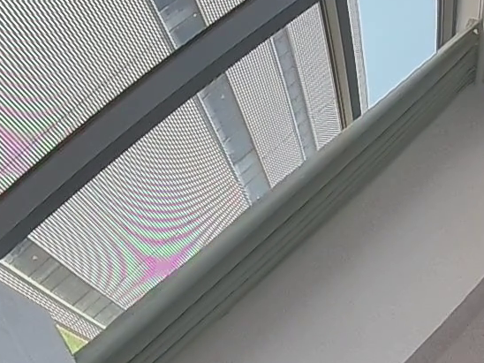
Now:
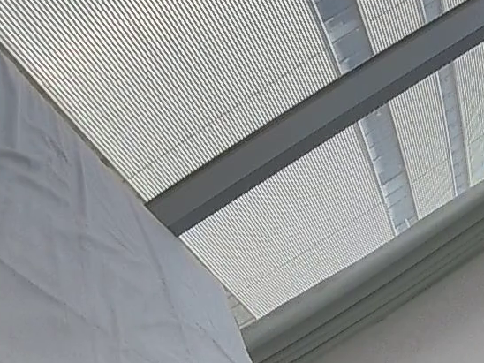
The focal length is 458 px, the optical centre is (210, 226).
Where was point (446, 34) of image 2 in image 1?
[246, 22]
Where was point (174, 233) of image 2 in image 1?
out of view
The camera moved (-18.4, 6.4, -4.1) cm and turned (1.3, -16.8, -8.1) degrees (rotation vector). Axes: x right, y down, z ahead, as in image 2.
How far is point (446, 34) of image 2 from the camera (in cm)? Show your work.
In image 1: (246, 22)
Lens distortion: too large to triangulate
Estimated depth ≈ 142.5 cm
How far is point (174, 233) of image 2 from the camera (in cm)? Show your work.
In image 1: out of view, so can't triangulate
Estimated depth ≈ 153.9 cm
